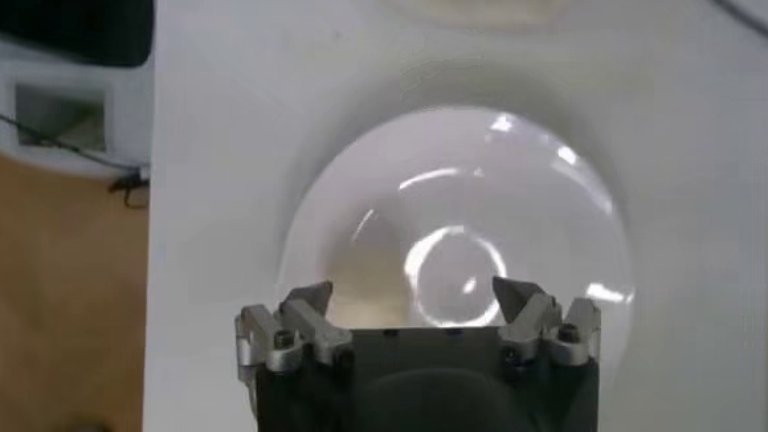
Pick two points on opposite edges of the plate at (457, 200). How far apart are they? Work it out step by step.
Physical size ≈ 29.7 cm
Edge pixels: (309, 192), (630, 267)
Apparent size = √((630 - 309)² + (267 - 192)²) = 330 px
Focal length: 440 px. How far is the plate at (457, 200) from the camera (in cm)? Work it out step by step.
Distance from the camera = focal length · physical size / apparent size = 440 · 29.7 / 330 = 39.6 cm
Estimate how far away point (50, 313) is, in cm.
109.8
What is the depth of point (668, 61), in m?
0.42
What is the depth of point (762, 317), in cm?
43.0
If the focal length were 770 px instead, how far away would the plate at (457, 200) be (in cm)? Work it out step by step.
Distance from the camera = focal length · physical size / apparent size = 770 · 29.7 / 330 = 69.3 cm
